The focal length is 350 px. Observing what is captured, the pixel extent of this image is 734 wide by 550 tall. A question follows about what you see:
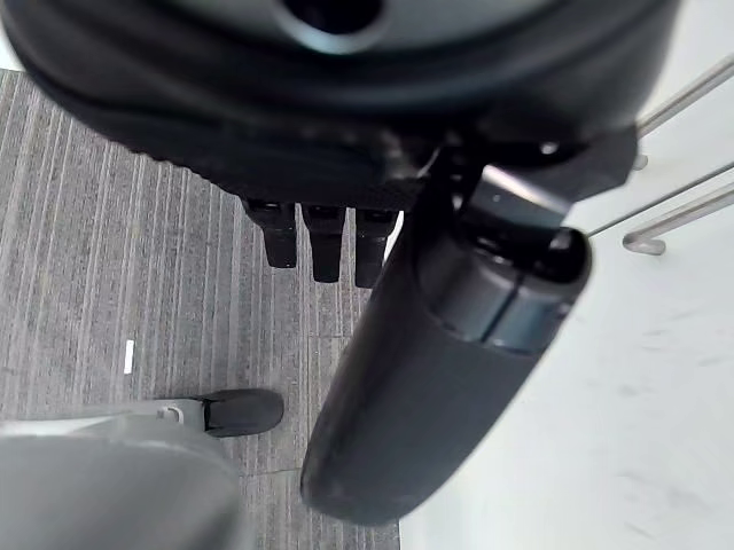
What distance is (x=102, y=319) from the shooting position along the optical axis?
0.538 metres

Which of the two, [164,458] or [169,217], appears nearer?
[164,458]

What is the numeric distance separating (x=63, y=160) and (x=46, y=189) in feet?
0.180

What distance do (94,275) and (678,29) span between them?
735mm

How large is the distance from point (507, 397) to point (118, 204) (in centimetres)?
70.2

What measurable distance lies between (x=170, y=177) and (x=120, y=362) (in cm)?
31.9

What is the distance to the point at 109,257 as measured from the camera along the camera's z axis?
0.556 m

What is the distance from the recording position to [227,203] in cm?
63.2

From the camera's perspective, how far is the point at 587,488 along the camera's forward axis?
274 millimetres

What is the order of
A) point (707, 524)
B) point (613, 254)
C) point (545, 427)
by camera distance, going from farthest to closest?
point (545, 427), point (613, 254), point (707, 524)

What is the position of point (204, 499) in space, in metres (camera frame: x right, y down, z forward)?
(-0.100, 0.120, 0.198)

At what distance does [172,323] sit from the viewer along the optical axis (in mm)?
569

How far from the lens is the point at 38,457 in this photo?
0.541ft

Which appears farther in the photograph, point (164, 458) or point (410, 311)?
point (164, 458)

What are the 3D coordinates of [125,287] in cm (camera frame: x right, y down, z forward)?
(-40.7, 0.0, 55.6)

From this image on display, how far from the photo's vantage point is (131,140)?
57 mm

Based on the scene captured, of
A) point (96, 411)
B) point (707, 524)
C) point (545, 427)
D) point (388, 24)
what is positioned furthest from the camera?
point (96, 411)

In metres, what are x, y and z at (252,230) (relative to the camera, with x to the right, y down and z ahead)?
(-0.235, -0.104, 0.638)

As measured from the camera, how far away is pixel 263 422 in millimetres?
581

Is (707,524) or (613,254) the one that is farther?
(613,254)

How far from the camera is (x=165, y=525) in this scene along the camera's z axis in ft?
0.554

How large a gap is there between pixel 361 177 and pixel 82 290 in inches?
25.91

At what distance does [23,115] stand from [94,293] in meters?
0.326
